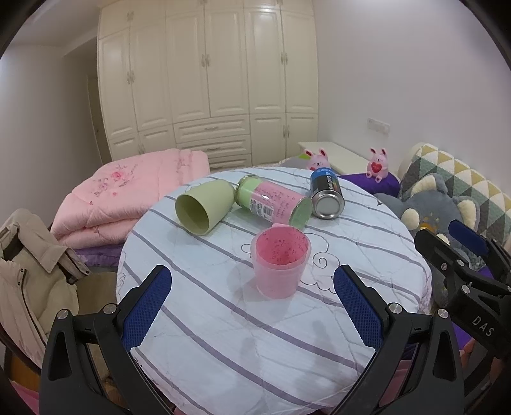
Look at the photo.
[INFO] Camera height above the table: 20.9 cm
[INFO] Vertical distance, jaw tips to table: 11.0 cm
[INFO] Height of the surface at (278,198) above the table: 5.6 cm
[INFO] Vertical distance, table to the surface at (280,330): 0.0 cm
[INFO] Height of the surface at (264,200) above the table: 4.8 cm
